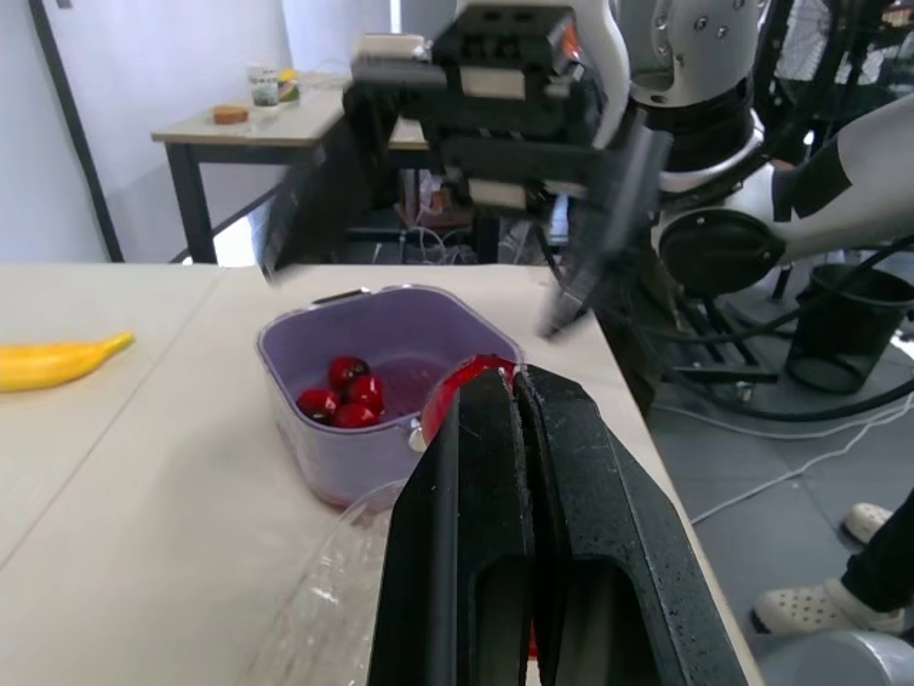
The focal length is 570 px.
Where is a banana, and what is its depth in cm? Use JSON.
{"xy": [30, 368], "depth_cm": 43.1}
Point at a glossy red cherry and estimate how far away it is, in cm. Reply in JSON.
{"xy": [347, 370], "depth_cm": 40.3}
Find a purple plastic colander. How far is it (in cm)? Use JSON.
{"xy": [414, 332], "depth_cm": 44.8}
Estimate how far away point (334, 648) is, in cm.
26.1
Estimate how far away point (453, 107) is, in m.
0.162
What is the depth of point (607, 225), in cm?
13.8
